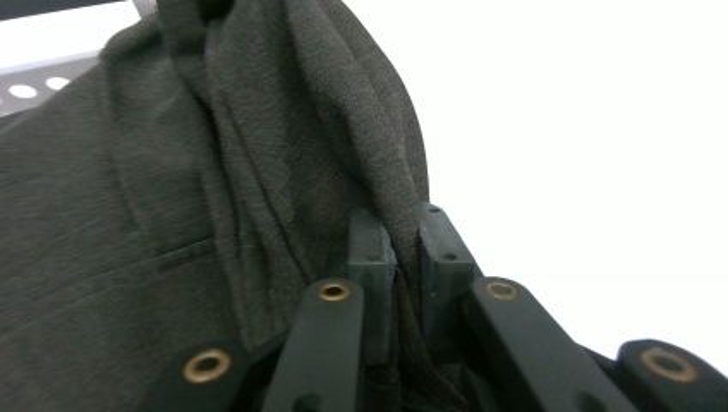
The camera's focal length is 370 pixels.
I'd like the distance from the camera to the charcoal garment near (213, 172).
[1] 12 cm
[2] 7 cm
[1]
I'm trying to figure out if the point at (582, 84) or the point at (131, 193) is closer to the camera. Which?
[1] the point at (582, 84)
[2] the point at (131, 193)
[2]
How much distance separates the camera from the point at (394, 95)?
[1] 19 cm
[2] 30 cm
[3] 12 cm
[3]
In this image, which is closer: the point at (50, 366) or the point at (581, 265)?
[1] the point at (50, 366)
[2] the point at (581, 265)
[1]
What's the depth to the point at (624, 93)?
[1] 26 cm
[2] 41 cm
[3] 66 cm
[1]
